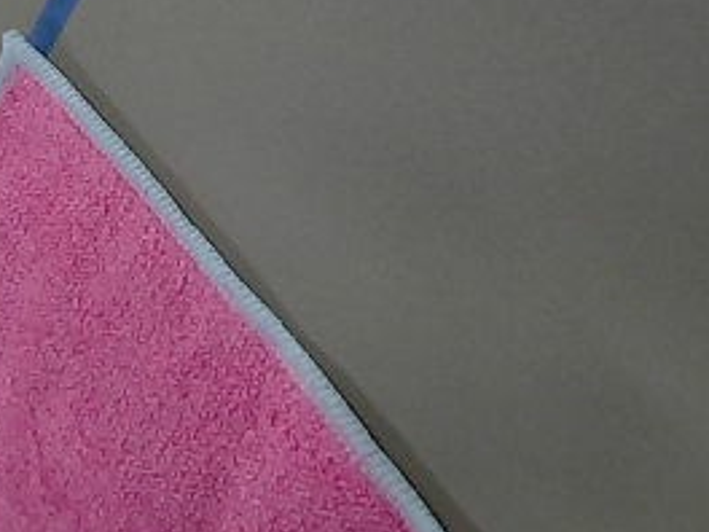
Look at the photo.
Estimate, in the real 3D scene, the distance from the towel at (127, 519) to point (87, 36).
Options: 13.1cm | 7.4cm
13.1cm
Tell me how far into the scene point (87, 36) sits, measured from the camera.
Options: 102.1cm | 58.6cm | 33.6cm
33.6cm
Depth estimate for the towel at (127, 519), please.
Options: 32.8cm | 344.8cm | 71.9cm | 157.4cm
32.8cm
Depth of point (511, 420) from the viewer?
Options: 27.2cm | 12.5cm | 40.2cm | 18.5cm
27.2cm
depth from camera for point (283, 227)
Options: 30.2cm | 6.8cm | 63.9cm | 14.3cm
30.2cm
How far is point (385, 111) from me, looking through this camera?
Options: 46.8cm | 76.7cm | 17.4cm | 28.6cm
28.6cm
Is the gap between the camera and point (549, 283) smaller than 54cm?
Options: No | Yes
Yes
Report the point-to-point distance between point (385, 111) and point (511, 420).
Options: 7.5cm | 15.5cm
7.5cm
